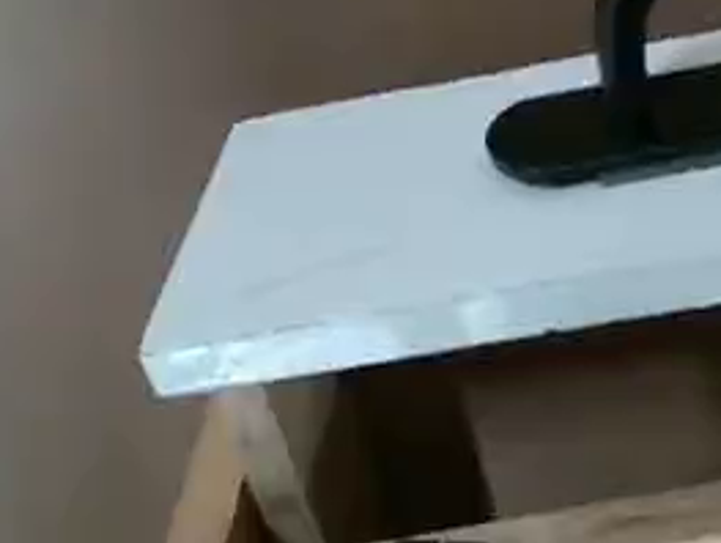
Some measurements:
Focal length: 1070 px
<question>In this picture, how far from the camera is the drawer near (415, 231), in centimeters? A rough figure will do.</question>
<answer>Approx. 17 centimeters.</answer>
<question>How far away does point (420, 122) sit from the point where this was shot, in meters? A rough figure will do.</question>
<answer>Approx. 0.19 meters.</answer>
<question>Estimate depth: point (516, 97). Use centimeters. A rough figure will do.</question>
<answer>Approx. 19 centimeters.</answer>
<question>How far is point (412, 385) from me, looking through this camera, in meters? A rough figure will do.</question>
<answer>Approx. 0.24 meters.</answer>
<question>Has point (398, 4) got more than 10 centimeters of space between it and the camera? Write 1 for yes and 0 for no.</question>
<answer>1</answer>
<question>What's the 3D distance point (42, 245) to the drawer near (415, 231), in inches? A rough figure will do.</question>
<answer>Approx. 9 inches.</answer>
